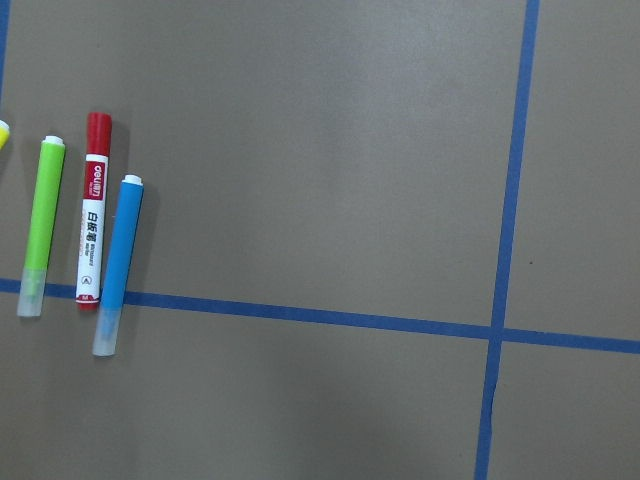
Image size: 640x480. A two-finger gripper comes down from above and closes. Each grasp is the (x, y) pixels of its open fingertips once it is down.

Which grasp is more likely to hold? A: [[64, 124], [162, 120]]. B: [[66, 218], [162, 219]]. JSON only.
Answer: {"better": "B", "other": "off_balance"}

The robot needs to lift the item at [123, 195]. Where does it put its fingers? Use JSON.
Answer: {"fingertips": [[72, 233], [151, 237]]}

